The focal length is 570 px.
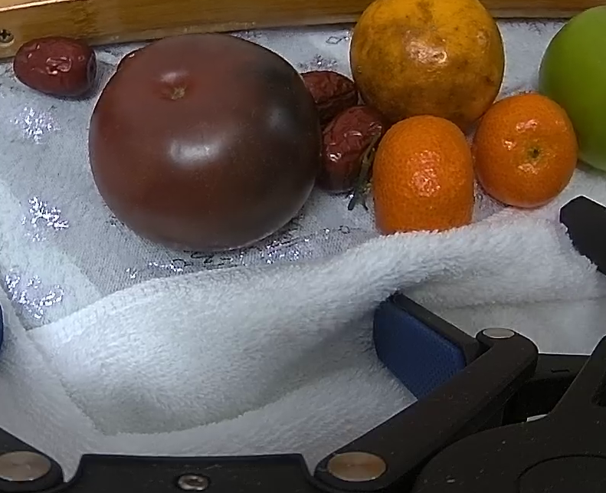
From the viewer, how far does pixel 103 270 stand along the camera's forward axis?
156mm

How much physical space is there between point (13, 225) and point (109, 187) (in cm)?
4.2

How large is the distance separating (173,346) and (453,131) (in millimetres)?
96

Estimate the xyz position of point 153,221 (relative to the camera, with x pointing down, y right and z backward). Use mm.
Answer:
(-6, -38, -143)

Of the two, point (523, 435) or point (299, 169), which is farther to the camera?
point (299, 169)

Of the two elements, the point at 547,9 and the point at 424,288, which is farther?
the point at 547,9

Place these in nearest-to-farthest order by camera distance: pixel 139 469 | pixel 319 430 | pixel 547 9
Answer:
1. pixel 139 469
2. pixel 319 430
3. pixel 547 9

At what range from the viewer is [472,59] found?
16.4 cm

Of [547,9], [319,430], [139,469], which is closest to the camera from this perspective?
[139,469]

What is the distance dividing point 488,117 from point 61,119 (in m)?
0.14

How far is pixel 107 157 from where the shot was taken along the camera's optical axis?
0.14m

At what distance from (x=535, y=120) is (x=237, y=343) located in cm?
11.2

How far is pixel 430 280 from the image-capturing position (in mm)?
149

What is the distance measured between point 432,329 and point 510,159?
0.08m

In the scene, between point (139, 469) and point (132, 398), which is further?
point (132, 398)

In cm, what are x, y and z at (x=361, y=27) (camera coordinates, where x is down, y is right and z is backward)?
(-6.9, 2.1, -17.4)

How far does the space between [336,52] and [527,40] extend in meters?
0.09

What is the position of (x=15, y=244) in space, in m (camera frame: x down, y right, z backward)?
(0.001, -0.085, -0.156)

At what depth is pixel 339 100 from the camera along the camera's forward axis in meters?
0.18

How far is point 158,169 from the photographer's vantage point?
135mm

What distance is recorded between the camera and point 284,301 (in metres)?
0.14

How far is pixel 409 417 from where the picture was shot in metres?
0.08

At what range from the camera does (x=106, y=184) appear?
0.14m
